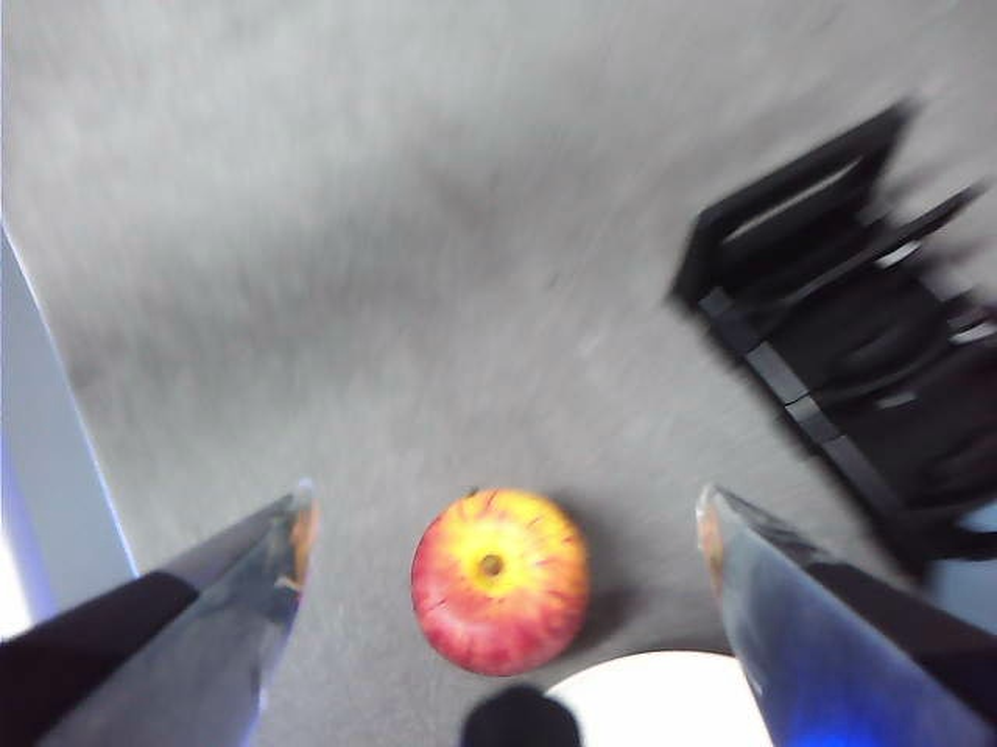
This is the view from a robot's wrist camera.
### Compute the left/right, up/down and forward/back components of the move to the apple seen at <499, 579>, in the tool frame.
left 0.4 cm / down 9.0 cm / forward 9.5 cm

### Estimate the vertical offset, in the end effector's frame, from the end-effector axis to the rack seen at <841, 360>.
down 4.2 cm

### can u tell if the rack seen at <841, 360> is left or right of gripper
right

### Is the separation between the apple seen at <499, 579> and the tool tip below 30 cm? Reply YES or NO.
YES

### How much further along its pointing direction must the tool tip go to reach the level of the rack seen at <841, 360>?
19.3 cm

